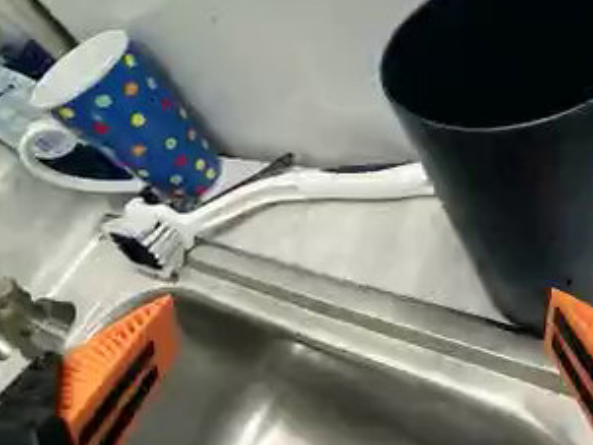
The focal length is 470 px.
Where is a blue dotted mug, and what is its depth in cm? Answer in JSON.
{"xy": [138, 121], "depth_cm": 37.4}
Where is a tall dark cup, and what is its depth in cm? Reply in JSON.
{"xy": [546, 162], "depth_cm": 14.5}
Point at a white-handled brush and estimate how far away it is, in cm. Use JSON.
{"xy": [300, 190], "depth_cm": 37.3}
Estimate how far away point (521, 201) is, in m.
0.16
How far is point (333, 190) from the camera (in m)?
0.36
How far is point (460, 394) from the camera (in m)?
0.26
